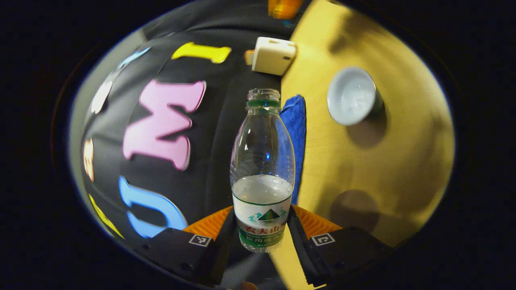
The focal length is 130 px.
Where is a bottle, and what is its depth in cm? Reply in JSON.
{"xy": [262, 171], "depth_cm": 9.7}
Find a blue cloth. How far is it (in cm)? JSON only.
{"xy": [292, 114], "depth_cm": 38.0}
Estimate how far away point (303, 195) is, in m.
0.259
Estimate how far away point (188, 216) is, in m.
0.346
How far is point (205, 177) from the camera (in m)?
0.395
